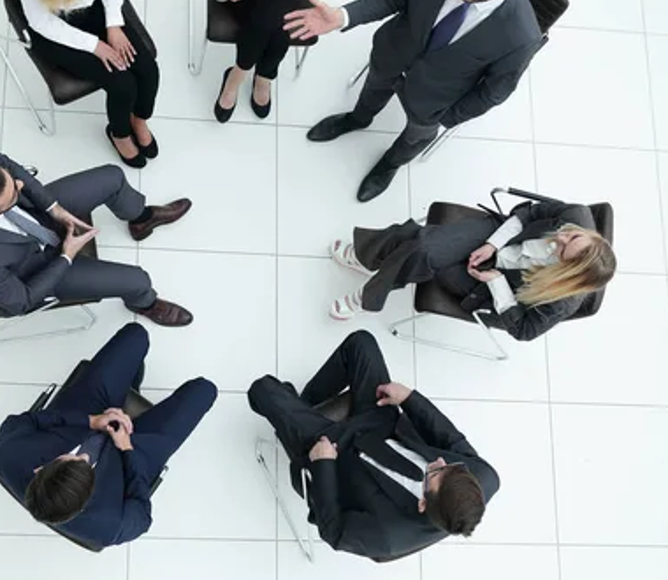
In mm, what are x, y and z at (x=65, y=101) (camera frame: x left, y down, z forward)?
(1067, -752, 3275)

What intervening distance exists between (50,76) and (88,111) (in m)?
0.44

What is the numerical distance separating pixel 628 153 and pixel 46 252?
9.08ft

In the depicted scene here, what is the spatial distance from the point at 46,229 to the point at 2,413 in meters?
0.91

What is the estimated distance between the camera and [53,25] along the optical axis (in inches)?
115

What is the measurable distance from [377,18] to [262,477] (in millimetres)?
1913

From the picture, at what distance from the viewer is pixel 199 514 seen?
11.5 feet

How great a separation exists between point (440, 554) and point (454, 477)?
111cm

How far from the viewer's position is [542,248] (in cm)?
308

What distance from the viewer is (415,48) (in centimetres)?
319

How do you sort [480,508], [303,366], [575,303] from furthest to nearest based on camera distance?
1. [303,366]
2. [575,303]
3. [480,508]

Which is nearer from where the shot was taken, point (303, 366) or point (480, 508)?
point (480, 508)

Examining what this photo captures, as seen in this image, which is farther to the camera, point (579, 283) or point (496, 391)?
point (496, 391)

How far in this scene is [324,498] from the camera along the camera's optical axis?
294 cm

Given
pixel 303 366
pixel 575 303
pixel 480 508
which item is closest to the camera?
pixel 480 508

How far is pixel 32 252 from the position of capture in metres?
2.90

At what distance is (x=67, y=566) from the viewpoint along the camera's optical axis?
11.1ft

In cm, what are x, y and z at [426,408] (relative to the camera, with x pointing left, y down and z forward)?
(-33, 43, 310)

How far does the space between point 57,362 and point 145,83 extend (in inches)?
47.7

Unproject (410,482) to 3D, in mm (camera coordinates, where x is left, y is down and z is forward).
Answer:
(-256, 648, 2913)

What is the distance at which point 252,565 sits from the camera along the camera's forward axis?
351cm

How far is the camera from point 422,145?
144 inches
